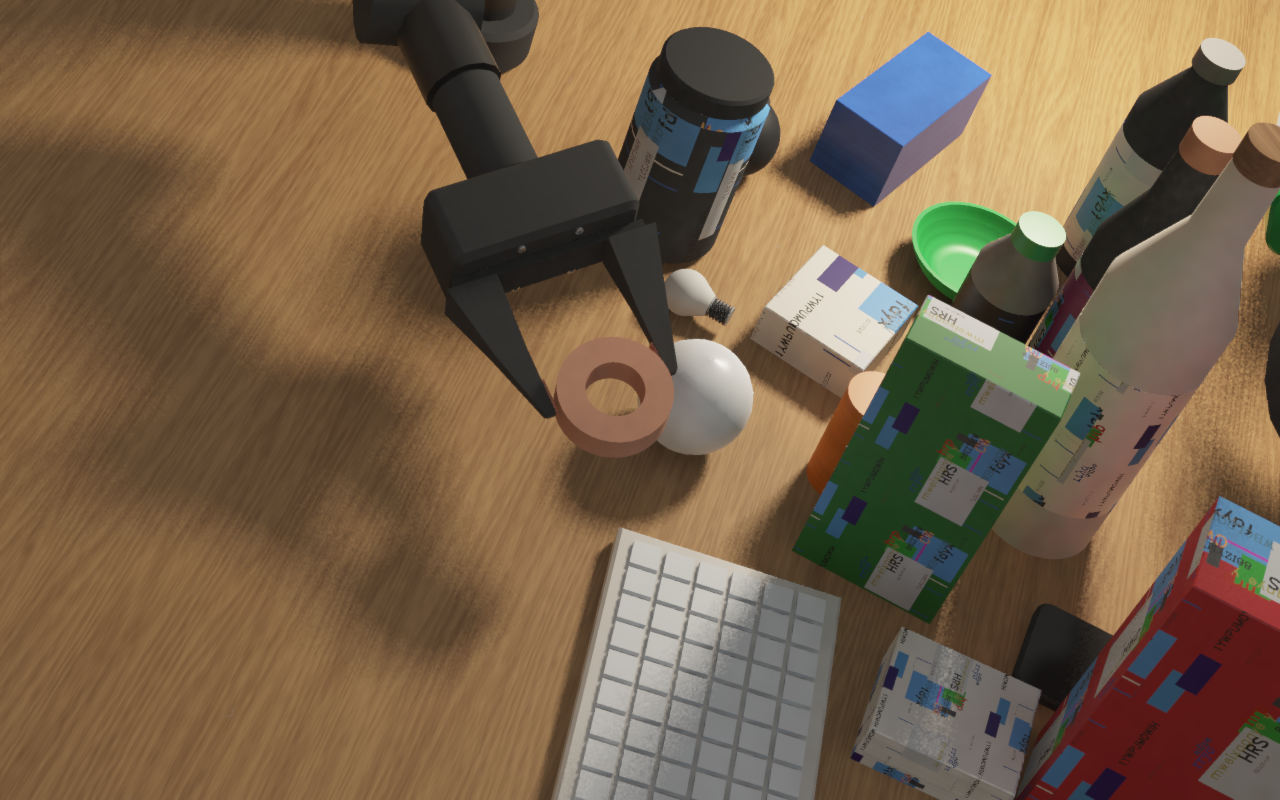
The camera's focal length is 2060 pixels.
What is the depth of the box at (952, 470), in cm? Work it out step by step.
True size ≈ 8.8 cm
Endpoints: (860, 421), (1008, 500)
Size in pixels = √((1008 − 860)² + (500 − 421)²) = 168 px
Distance from the camera = focal length × true size / size in pixels = 2060 × 8.8 / 168 = 107.9 cm
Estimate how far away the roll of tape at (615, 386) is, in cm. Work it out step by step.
True size ≈ 6.6 cm
Endpoints: (602, 455), (625, 338)
Size in pixels = √((625 − 602)² + (455 − 338)²) = 119 px
Distance from the camera = focal length × true size / size in pixels = 2060 × 6.6 / 119 = 114.3 cm
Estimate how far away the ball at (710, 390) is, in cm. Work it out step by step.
True size ≈ 6.3 cm
Endpoints: (699, 454), (718, 344)
Size in pixels = √((718 − 699)² + (454 − 344)²) = 112 px
Distance from the camera = focal length × true size / size in pixels = 2060 × 6.3 / 112 = 115.9 cm
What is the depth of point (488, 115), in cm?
114.5
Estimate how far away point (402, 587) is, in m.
1.083
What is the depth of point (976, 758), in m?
1.072
